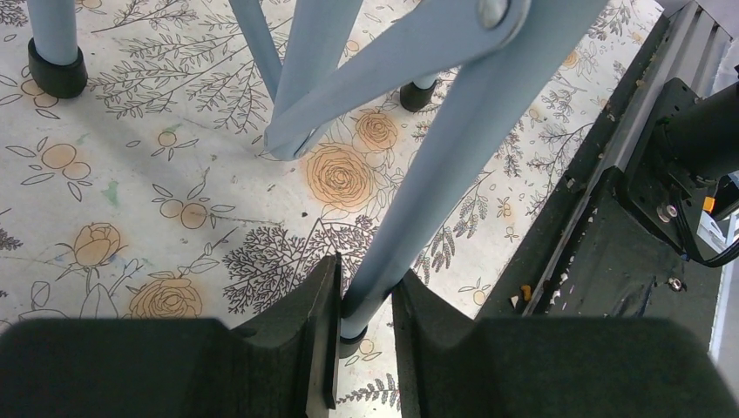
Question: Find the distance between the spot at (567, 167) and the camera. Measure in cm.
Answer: around 28.2 centimeters

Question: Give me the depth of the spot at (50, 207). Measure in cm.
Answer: around 15.4 centimeters

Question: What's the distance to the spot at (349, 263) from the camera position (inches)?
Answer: around 7.6 inches

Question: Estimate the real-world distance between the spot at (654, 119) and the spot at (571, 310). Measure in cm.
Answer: around 22.0 centimeters

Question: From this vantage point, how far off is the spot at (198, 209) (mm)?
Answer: around 175 millimeters

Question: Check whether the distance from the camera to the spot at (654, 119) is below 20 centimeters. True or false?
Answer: false

